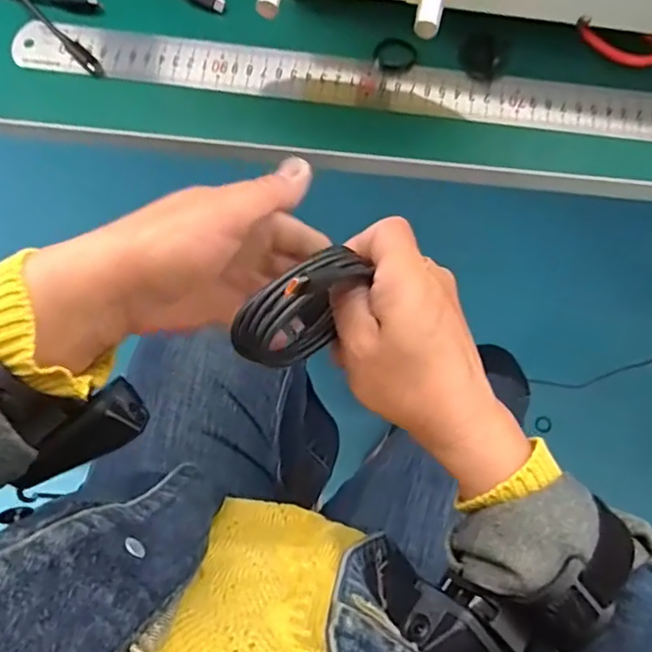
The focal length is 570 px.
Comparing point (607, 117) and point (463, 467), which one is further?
point (607, 117)

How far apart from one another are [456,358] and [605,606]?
121mm

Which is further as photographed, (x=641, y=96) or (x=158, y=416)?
(x=158, y=416)

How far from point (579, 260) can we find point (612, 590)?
107.5 cm

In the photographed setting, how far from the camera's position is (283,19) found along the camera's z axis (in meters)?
0.398

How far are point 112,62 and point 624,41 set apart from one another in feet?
1.142

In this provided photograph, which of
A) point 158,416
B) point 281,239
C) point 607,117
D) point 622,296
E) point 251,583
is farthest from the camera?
point 622,296

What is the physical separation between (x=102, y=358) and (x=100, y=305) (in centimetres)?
4.9

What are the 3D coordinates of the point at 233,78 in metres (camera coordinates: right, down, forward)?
(-0.062, -0.166, 0.384)

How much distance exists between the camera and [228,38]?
397 mm

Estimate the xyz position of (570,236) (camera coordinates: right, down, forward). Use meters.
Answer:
(0.517, -0.188, 1.194)

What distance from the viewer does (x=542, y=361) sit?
126.6cm

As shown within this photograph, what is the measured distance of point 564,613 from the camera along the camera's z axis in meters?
0.231

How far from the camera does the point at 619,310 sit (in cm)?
118.0

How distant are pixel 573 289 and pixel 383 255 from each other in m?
1.082

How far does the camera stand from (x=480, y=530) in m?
0.250

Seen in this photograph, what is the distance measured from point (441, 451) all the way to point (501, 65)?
0.913 feet

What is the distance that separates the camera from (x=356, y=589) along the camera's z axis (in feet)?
0.674

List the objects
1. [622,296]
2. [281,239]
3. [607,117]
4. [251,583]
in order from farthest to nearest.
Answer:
1. [622,296]
2. [607,117]
3. [281,239]
4. [251,583]

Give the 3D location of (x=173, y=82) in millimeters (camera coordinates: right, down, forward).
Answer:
(-103, -164, 388)

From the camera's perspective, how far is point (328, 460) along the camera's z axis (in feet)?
2.376

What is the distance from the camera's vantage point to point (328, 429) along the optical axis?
2.502ft

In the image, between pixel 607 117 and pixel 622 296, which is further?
pixel 622 296
